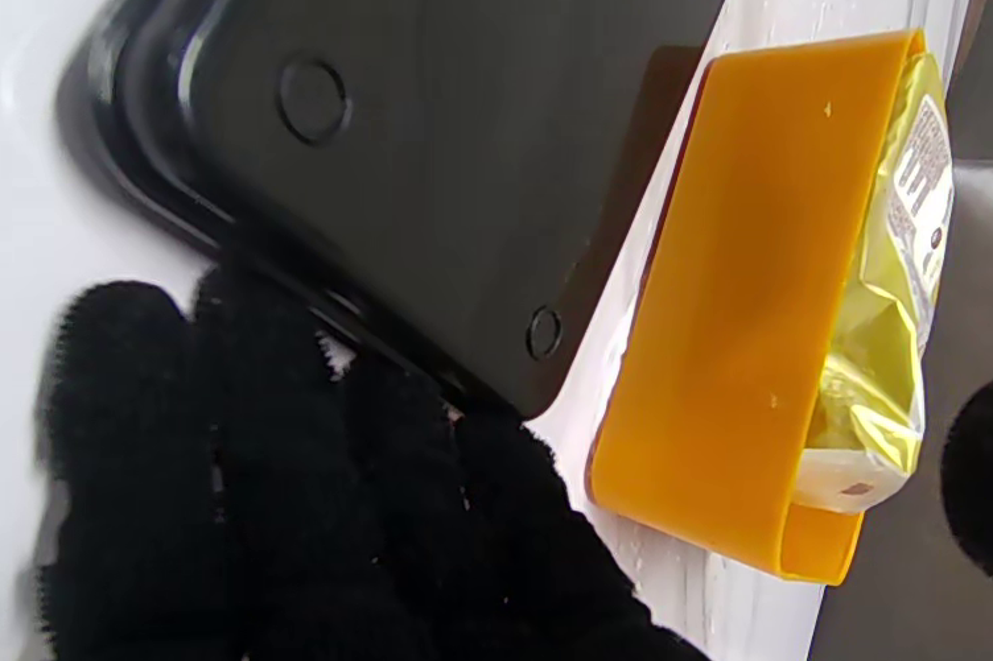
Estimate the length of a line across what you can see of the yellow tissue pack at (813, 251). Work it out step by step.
Real size: about 15.4 cm
Edge pixels: (724, 553), (878, 36)
Size in pixels = sqrt((878 - 724)^2 + (553 - 36)^2) = 539 px
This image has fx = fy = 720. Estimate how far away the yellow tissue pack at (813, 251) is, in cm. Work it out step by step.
Depth = focal length * real size / size in pixels = 720 * 15.4 / 539 = 20.6 cm
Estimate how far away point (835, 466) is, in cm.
19.4
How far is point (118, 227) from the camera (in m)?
0.105
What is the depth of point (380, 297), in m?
0.119
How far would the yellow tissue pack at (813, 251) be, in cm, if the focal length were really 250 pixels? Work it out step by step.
Depth = focal length * real size / size in pixels = 250 * 15.4 / 539 = 7.1 cm
